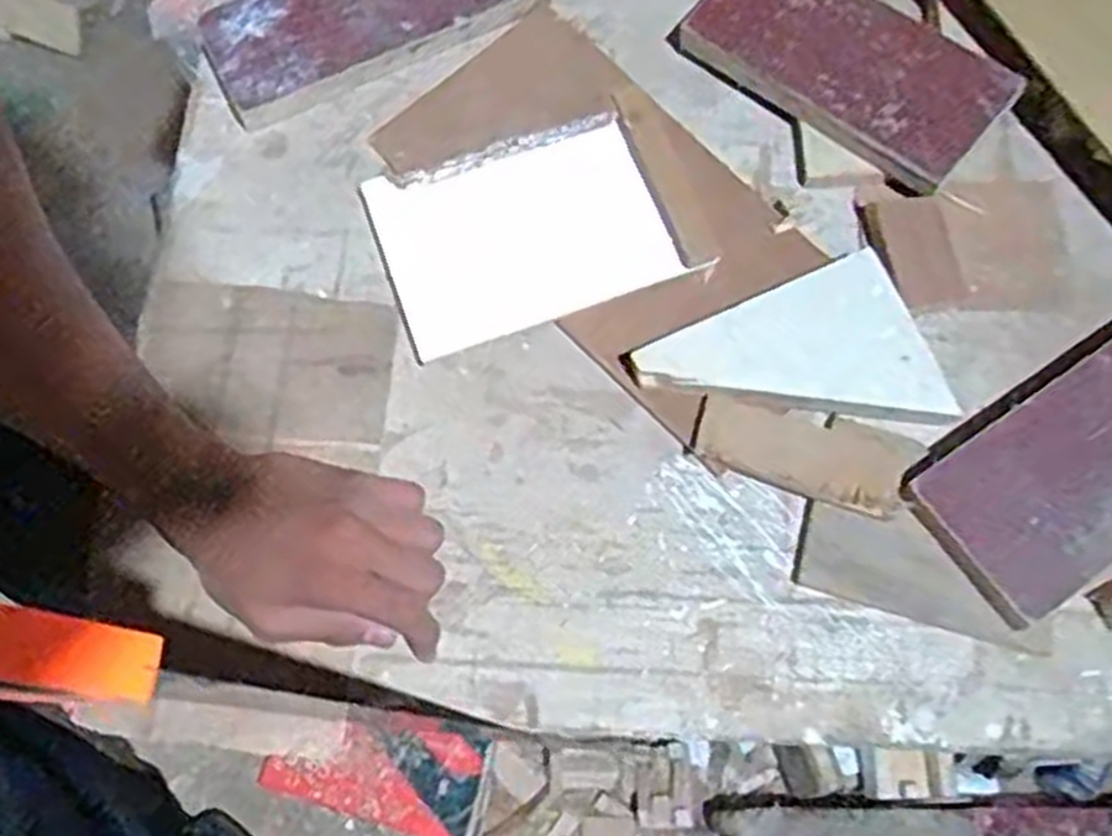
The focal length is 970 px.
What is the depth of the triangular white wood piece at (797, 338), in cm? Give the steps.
Opposite edges: (630, 356), (935, 358)
True span ≈ 17.3 cm
Span in pixels = √((935 - 630)² + (358 - 356)²) = 305 px
Depth = focal length × true span / span in pixels = 970 × 17.3 / 305 = 55.0 cm
